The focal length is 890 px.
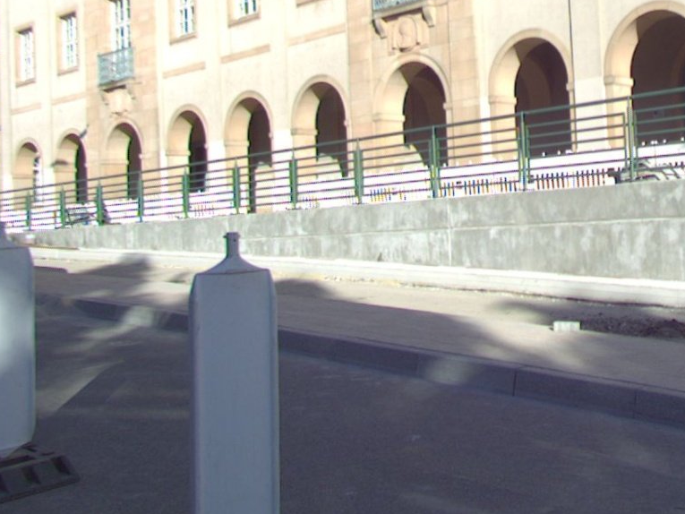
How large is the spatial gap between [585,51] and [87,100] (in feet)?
70.6

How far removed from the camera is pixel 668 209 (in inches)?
449

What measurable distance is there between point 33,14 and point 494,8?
23.3 m

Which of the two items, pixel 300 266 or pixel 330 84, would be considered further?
pixel 330 84

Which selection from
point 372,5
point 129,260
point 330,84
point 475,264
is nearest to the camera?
point 475,264

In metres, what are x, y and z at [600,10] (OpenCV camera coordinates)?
(5.37, -5.02, 17.86)

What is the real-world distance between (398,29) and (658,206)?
40.3 ft

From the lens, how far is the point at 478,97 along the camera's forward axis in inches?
811

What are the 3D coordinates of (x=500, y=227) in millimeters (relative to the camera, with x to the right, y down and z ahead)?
(2478, -438, 13819)

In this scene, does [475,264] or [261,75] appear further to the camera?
[261,75]

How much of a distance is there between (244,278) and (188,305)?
7346 mm

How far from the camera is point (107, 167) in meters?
33.9

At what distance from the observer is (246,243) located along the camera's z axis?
63.0 feet

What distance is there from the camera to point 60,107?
3605 cm

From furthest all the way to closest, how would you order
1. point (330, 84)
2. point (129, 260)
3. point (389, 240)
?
point (330, 84) > point (129, 260) > point (389, 240)

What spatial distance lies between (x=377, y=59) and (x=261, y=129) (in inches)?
385

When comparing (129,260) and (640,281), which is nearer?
(640,281)

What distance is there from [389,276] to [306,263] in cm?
229

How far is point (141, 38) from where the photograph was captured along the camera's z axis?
3168 centimetres

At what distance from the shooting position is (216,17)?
28497 millimetres

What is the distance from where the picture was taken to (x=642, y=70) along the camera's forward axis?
20251mm

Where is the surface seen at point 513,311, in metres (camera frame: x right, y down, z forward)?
(2.19, 0.68, 11.34)

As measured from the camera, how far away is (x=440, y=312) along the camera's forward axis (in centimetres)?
1142
